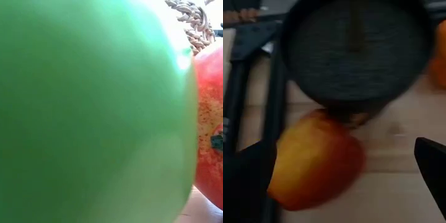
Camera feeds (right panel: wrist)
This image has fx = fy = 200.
Is the red-yellow apple at (314, 162) less than 80 mm away from the gripper tips or not? Answer yes or no.
=> Yes.
By how much, and which way, is the black plant pot at (354, 53) off to the side of the gripper?
=> 9 mm right.
As viewed from the wrist camera, by how much is the black plant pot at (354, 53) above or below the gripper's line?
=> 46 mm up.
